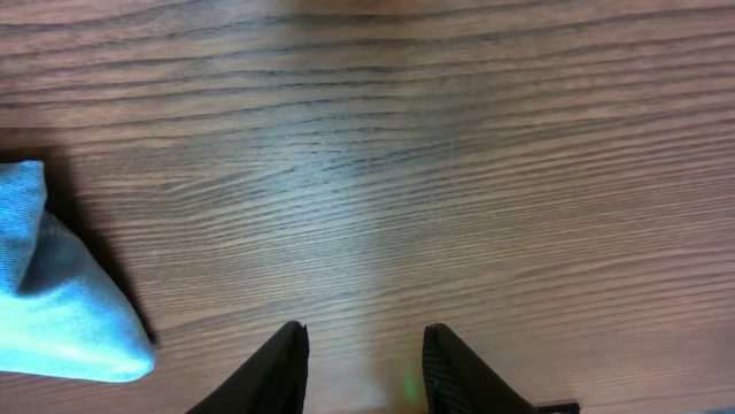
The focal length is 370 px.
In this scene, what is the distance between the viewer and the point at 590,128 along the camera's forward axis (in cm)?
15.6

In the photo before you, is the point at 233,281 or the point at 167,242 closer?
the point at 167,242

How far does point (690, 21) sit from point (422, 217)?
12.4 centimetres

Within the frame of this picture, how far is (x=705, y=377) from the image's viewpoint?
32.0 centimetres

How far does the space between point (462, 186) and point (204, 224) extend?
0.403 ft

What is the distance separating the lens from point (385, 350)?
0.259 metres

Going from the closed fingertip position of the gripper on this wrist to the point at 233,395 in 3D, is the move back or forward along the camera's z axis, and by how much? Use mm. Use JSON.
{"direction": "back", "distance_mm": 37}

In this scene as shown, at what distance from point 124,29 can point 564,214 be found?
0.202 meters

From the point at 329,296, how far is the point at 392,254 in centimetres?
4.8

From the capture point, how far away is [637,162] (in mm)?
169

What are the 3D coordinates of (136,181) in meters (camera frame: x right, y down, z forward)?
(-0.098, -0.010, 0.159)

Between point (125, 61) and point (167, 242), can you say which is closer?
point (125, 61)

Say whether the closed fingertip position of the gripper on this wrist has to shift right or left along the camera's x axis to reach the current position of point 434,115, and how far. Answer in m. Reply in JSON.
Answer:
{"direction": "right", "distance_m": 0.028}

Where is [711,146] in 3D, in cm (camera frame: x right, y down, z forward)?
(15.6, -2.6, 16.6)

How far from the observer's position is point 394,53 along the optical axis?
0.132 metres

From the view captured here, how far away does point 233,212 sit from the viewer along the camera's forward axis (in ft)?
0.570

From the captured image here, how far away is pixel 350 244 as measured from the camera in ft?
0.629

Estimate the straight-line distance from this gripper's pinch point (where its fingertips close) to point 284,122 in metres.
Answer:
0.090

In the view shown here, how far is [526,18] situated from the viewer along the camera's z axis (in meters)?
0.127

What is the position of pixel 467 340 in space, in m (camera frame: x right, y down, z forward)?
(0.072, 0.094, 0.258)

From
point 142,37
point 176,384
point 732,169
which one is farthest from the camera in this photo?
point 176,384

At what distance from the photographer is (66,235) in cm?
16.4

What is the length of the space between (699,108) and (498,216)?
91 millimetres

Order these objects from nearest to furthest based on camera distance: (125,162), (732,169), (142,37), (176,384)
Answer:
(142,37)
(125,162)
(732,169)
(176,384)

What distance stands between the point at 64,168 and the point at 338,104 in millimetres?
117

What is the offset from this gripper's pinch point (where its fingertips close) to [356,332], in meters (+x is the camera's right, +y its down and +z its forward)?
(-0.005, 0.048, 0.149)

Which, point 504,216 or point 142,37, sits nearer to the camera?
point 142,37
